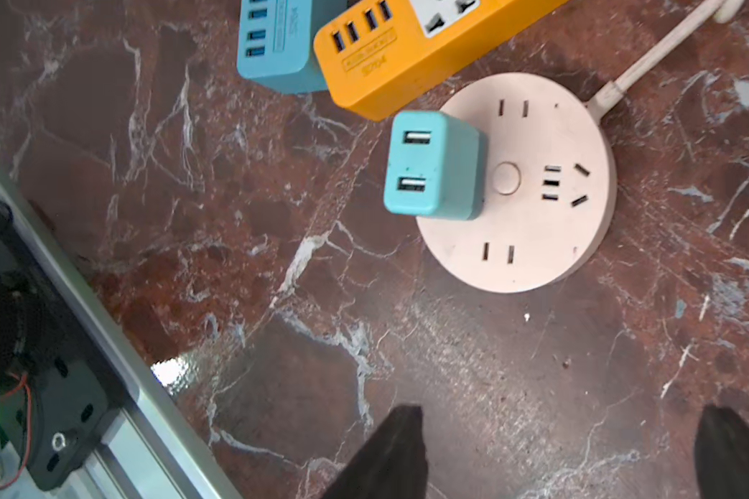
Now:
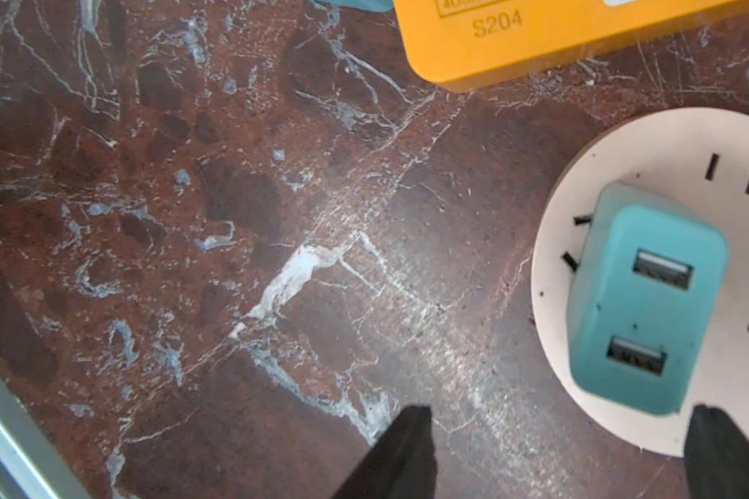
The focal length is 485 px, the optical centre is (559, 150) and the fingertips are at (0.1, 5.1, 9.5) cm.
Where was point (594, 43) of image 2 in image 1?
[434, 62]
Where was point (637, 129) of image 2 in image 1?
[454, 99]
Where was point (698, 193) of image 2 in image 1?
[495, 124]
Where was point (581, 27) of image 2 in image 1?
[417, 53]
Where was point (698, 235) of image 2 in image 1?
[433, 116]
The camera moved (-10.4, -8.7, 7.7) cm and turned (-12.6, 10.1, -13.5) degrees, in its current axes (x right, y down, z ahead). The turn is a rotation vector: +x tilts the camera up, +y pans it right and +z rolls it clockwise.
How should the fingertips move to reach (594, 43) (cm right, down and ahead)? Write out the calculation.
Match in image 1: (434, 62)
Lens distortion: small
Without the rotation = (434, 62) rotated by (12.6, -10.1, 13.5) degrees = (366, -106)
Shift in x = 366 - 594 = -228 px
Pixels from centre = 366 - 559 = -193 px
Depth = (focal length * move right - pixels from centre * move ahead) / shift = (485 * (-10.4) - (-193) * 7.7) / (-228) = (-5044 - (-1486.1)) / (-228) = -3557.9 / (-228) = 15.6 cm
Right of the camera ~ 1.1 cm
Down from the camera ~ -3.2 cm
From the fingertips = (right, down, depth) - fingertips = (1.1, -3.2, 15.6) - (0.1, 5.1, 9.5) = (1.0, -8.3, 6.1) cm
Between the fingers? no
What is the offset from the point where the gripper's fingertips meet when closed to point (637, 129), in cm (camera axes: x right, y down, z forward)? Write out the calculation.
Match in image 1: (454, 99)
Lens distortion: small
Without the rotation = (454, 99) rotated by (12.6, -10.1, 13.5) degrees = (382, -56)
Shift in x = 382 - 637 = -255 px
Pixels from centre = 382 - 559 = -177 px
Depth = (focal length * move right - pixels from centre * move ahead) / shift = (485 * (-10.4) - (-177) * 7.7) / (-255) = (-5044 - (-1362.9)) / (-255) = -3681.1 / (-255) = 14.4 cm
Right of the camera = (x - centre x) * depth / focal length = (637 - 559) * 14.4 / 485 = 2.3 cm
Down from the camera = (y - centre y) * depth / focal length = (129 - 150) * 14.4 / 485 = -0.6 cm
From the fingertips = (right, down, depth) - fingertips = (2.3, -0.6, 14.4) - (0.1, 5.1, 9.5) = (2.2, -5.7, 4.9) cm
Between the fingers? no
